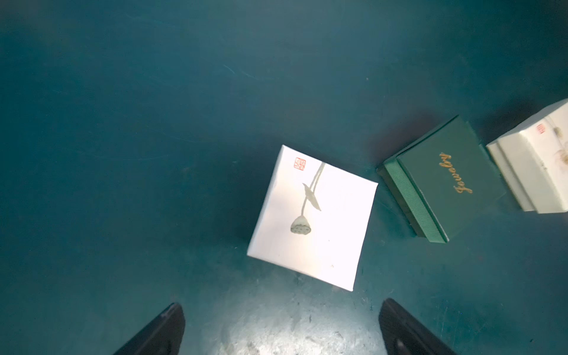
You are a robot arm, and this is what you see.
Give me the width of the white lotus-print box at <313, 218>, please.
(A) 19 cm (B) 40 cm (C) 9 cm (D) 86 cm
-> C
